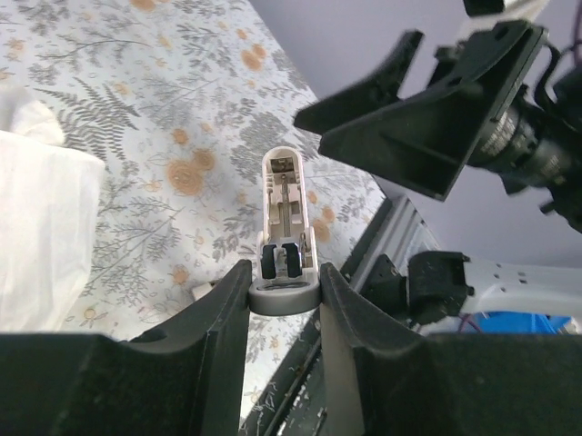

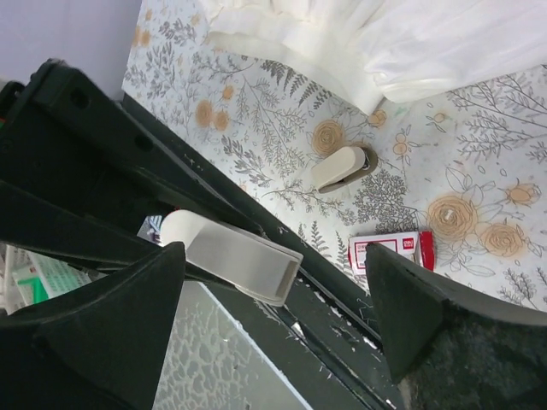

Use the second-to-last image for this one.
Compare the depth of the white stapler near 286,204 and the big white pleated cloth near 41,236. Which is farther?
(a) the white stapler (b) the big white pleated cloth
(b) the big white pleated cloth
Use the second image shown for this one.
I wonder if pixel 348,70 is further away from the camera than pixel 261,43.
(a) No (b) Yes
(a) No
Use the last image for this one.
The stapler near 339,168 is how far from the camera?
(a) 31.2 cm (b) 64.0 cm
(a) 31.2 cm
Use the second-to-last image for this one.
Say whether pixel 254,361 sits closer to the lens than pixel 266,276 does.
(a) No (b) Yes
(a) No
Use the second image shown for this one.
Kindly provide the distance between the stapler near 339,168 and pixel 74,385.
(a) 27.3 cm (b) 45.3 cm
(a) 27.3 cm
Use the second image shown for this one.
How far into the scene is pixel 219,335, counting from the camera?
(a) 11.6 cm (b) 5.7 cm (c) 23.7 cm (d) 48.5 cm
(d) 48.5 cm
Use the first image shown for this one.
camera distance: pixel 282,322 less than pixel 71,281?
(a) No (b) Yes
(a) No
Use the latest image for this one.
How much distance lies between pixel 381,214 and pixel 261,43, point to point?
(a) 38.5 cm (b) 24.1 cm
(b) 24.1 cm
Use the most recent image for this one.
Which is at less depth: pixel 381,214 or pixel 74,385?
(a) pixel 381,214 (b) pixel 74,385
(b) pixel 74,385
